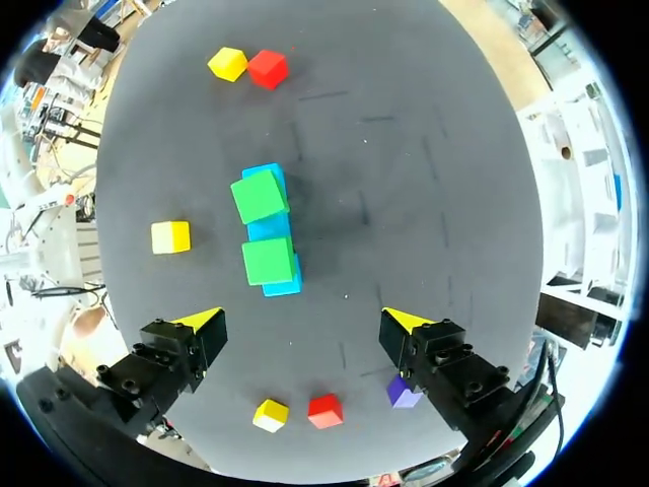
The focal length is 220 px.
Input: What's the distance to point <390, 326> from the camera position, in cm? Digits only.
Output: 9.0
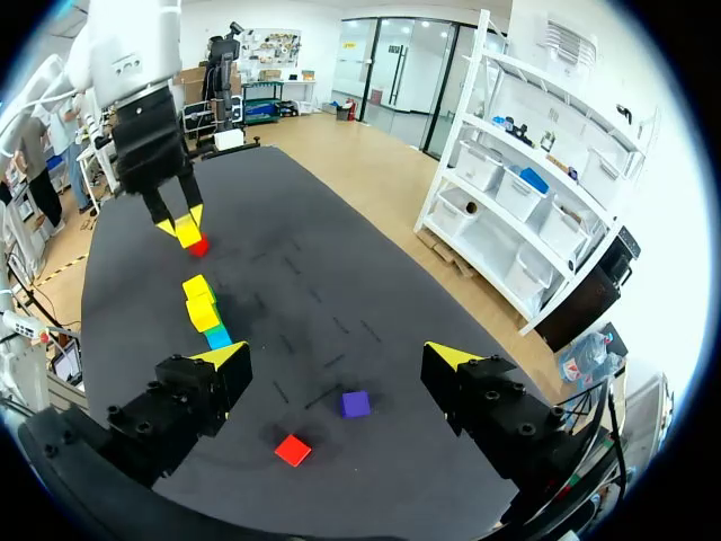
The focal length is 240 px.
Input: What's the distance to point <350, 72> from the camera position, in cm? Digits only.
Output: 304.0
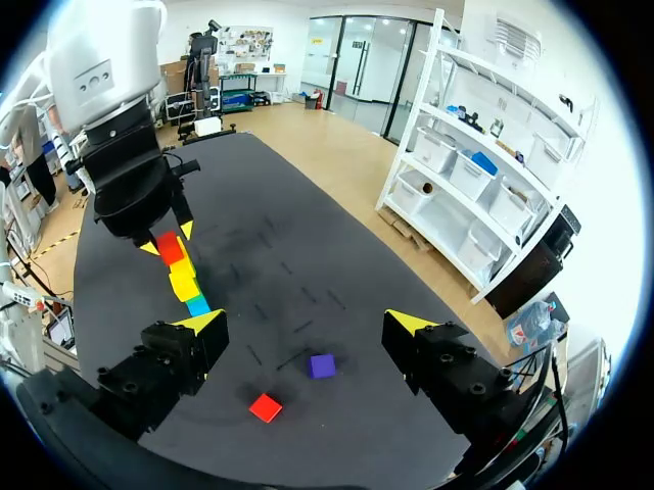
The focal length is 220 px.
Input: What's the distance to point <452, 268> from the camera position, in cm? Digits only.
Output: 140.8
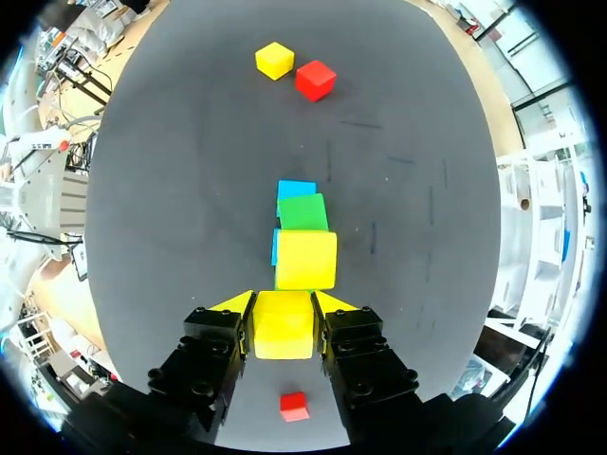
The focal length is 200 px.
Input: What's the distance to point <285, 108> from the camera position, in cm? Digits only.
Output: 18.5
